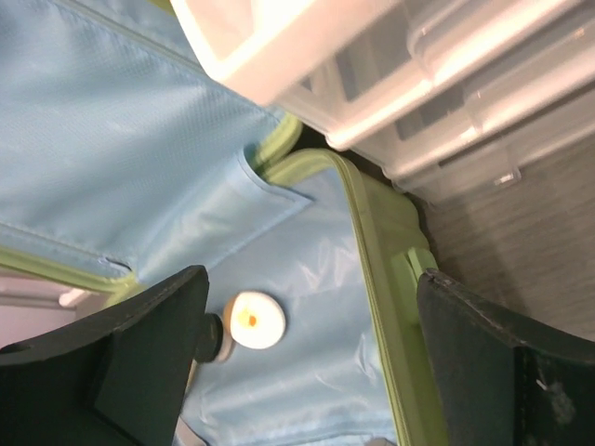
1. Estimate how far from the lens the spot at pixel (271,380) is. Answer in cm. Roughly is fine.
I'd estimate 41 cm.
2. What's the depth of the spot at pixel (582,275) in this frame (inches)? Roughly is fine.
About 10 in.
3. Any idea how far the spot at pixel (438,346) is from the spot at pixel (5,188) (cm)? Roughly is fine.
~43 cm
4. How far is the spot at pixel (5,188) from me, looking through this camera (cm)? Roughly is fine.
The spot at pixel (5,188) sits about 40 cm away.
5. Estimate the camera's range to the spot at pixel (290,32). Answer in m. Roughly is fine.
About 0.18 m.
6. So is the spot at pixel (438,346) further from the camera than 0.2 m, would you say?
nope
